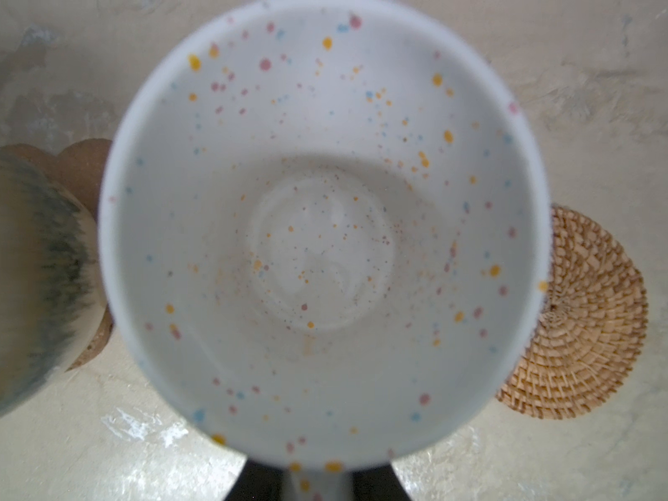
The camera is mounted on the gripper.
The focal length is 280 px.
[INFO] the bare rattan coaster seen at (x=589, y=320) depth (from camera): 0.164 m
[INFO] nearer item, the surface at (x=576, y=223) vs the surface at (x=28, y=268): The surface at (x=28, y=268)
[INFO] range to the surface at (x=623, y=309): 0.166 m
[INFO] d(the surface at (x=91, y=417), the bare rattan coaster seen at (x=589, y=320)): 0.275 m
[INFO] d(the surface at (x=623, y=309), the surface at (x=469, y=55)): 0.182 m
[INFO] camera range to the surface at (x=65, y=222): 0.100 m
